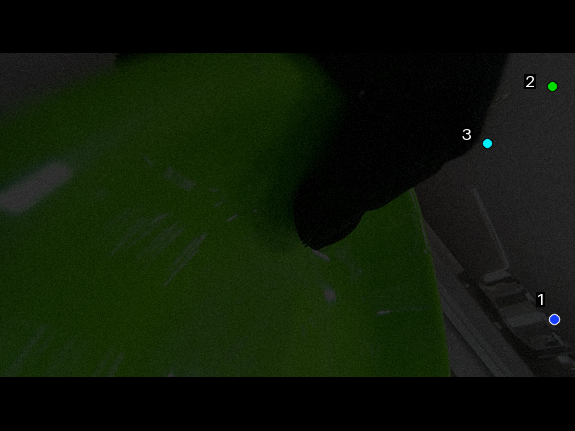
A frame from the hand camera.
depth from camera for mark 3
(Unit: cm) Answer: ~27.4 centimetres
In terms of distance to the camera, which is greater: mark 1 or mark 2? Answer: mark 1
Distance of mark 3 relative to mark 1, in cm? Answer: ~23.5 centimetres
